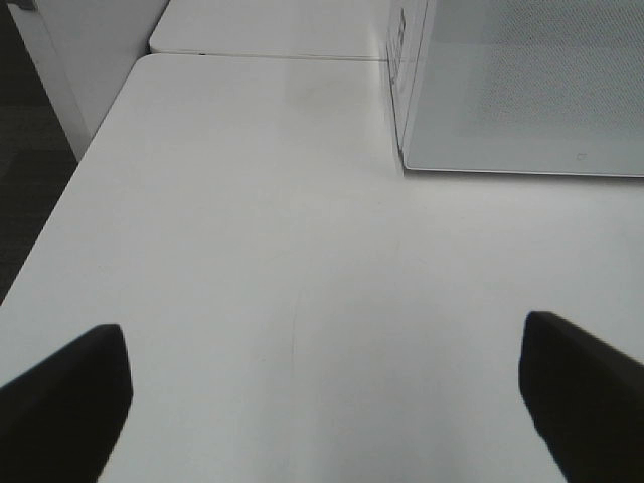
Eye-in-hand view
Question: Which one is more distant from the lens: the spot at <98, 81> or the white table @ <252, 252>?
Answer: spot at <98, 81>

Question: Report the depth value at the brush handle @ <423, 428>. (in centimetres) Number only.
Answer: not in view

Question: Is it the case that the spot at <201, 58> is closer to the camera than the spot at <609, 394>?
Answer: no

